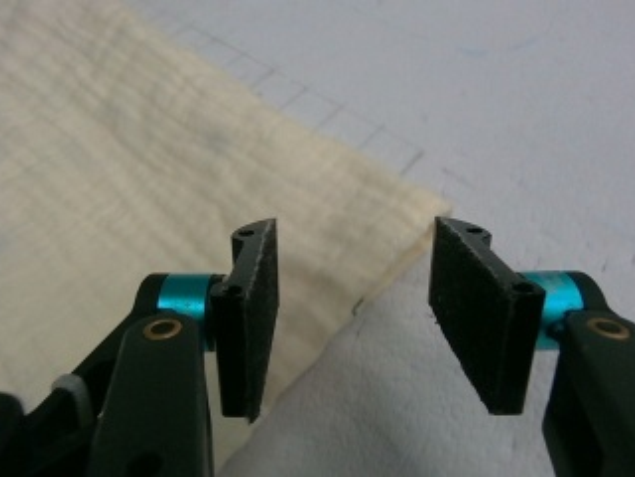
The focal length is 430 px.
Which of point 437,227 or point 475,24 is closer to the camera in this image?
point 437,227

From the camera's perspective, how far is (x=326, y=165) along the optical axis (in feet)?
0.53

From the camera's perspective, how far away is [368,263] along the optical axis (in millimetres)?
139

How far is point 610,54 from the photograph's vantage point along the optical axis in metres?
0.19

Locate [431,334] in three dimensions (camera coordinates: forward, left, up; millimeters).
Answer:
(126, -33, -28)

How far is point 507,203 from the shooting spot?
150mm

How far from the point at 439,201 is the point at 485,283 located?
7.5 cm

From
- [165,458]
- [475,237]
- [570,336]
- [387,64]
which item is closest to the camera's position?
[165,458]

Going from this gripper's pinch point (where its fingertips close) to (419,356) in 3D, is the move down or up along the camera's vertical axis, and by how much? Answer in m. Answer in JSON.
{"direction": "down", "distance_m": 0.027}

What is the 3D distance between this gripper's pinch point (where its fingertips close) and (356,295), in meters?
0.03

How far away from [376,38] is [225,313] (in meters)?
0.17

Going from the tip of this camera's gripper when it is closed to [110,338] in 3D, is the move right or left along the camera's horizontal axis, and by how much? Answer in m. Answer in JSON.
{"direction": "left", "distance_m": 0.041}

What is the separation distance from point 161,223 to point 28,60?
0.13m

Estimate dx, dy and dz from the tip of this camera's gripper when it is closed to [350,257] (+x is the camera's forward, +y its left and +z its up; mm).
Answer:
(28, -3, 0)

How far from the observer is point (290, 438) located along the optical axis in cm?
11.3

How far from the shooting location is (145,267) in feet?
0.47

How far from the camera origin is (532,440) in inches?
4.37

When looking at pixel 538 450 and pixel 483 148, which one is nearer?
pixel 538 450

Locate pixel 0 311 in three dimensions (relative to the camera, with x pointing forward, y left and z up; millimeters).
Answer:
(136, 101, -23)

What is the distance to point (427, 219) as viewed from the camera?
0.14 m

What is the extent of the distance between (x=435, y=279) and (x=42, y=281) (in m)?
0.12

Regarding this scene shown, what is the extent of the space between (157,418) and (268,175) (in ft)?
0.39

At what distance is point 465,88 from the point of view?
181 mm

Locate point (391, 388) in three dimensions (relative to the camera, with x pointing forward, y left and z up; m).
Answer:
(0.119, -0.020, -0.041)

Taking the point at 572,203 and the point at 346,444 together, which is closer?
the point at 346,444

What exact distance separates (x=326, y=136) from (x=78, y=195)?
96mm

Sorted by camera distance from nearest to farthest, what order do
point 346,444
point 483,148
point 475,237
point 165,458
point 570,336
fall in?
point 165,458
point 570,336
point 475,237
point 346,444
point 483,148
